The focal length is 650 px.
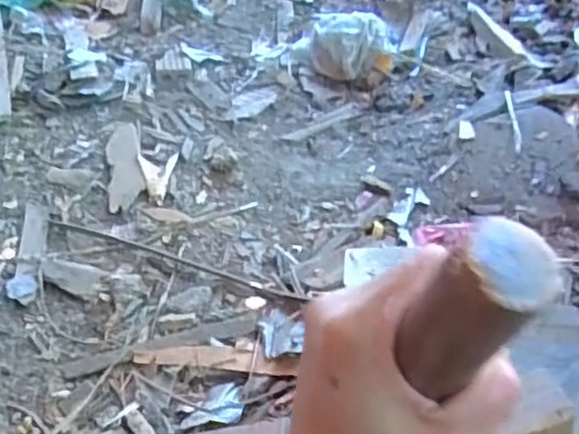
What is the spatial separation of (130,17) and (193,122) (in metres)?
0.446

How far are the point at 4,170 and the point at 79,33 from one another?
0.446 metres

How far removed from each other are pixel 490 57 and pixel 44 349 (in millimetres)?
873

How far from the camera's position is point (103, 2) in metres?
1.453

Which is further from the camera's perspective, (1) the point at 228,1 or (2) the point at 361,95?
(1) the point at 228,1

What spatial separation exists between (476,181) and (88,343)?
1.840ft

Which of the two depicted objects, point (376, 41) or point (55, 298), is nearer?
point (55, 298)

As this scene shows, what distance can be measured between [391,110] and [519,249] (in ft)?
3.154

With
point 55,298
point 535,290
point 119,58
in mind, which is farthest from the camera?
point 119,58

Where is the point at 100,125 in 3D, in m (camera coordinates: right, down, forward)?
(-0.322, -0.157, 1.134)

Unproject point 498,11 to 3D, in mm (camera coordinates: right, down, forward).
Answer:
(402, -396, 1235)

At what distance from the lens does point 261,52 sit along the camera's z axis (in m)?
1.281

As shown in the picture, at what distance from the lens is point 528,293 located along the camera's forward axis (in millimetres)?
180

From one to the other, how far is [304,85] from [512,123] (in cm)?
39.3

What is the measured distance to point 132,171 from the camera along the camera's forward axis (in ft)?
3.377

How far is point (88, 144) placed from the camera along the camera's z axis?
1.099 metres

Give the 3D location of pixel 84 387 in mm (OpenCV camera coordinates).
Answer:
(-234, 195, 766)

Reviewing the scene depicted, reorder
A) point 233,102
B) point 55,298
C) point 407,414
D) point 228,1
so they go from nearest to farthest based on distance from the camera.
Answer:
point 407,414
point 55,298
point 233,102
point 228,1

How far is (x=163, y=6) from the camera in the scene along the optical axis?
1407 millimetres

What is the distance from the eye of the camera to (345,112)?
1131 millimetres

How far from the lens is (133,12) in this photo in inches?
56.88

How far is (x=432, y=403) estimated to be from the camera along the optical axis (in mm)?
230

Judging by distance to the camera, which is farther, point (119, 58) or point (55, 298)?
point (119, 58)
